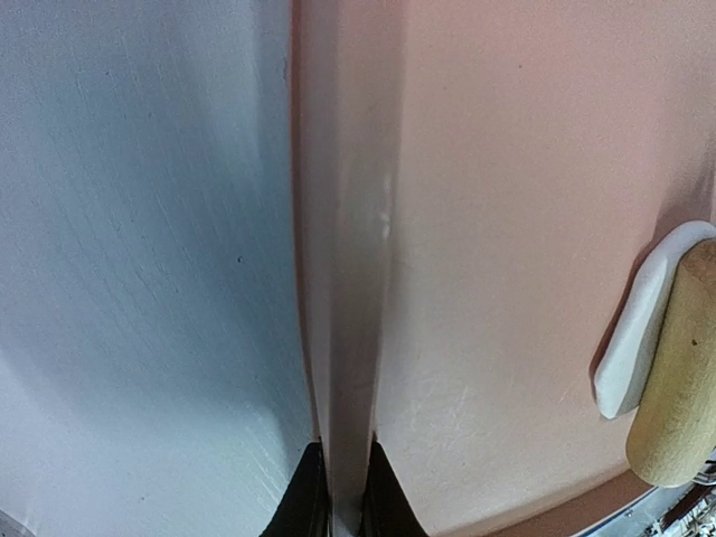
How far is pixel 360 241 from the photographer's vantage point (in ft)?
0.252

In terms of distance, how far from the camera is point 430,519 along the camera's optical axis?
13.4 centimetres

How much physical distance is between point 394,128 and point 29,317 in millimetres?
99

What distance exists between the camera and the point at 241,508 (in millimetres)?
117

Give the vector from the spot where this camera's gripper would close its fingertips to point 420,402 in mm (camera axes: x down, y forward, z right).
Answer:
(-13, 6, 19)

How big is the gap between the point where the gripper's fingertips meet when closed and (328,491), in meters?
0.020

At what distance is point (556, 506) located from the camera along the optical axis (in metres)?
0.161

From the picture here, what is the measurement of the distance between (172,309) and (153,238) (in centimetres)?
1.7

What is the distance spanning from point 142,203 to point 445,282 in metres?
0.068

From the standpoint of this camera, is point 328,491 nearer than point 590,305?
Yes

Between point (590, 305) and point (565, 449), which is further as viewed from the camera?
point (565, 449)

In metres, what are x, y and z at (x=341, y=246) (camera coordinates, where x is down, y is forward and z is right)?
(-0.003, 0.076, -0.001)

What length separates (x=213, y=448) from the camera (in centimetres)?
10.0

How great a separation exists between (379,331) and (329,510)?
4.4 centimetres

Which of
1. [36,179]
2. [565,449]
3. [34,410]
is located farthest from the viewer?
[565,449]

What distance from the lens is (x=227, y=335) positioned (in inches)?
3.32

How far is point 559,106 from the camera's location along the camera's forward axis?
73 millimetres

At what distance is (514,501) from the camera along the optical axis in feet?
0.471

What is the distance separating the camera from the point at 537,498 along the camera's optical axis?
14.9 centimetres

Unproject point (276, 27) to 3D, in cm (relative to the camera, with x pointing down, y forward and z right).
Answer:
(-4.2, 5.9, -1.3)

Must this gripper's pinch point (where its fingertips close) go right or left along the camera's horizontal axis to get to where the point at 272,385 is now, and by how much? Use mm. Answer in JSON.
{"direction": "left", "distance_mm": 20}

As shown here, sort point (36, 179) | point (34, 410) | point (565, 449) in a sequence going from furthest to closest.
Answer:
point (565, 449) → point (34, 410) → point (36, 179)

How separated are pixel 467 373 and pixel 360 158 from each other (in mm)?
66

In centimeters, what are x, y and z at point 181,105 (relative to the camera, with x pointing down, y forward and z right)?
(-2.9, 6.2, -3.1)

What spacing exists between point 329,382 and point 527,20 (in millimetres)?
93

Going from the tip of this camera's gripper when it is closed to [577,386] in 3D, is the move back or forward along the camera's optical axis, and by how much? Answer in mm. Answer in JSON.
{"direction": "forward", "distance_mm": 21}

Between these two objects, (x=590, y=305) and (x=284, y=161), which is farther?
(x=590, y=305)
